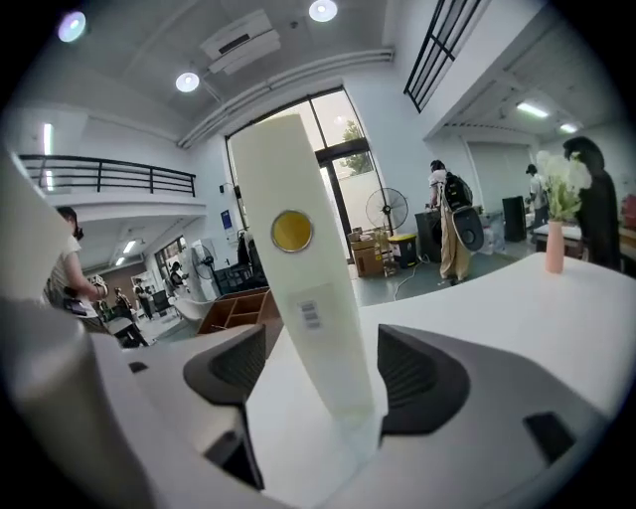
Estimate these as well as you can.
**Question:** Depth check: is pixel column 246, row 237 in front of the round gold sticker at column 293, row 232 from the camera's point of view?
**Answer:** no

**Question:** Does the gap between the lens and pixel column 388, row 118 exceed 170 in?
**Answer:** no

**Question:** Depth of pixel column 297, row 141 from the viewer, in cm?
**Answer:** about 9.1 cm

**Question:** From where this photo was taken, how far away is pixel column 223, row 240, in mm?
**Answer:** about 3499 mm

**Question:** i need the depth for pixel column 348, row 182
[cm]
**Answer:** about 304.0 cm

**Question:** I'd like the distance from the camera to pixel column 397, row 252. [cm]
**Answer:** about 229.6 cm

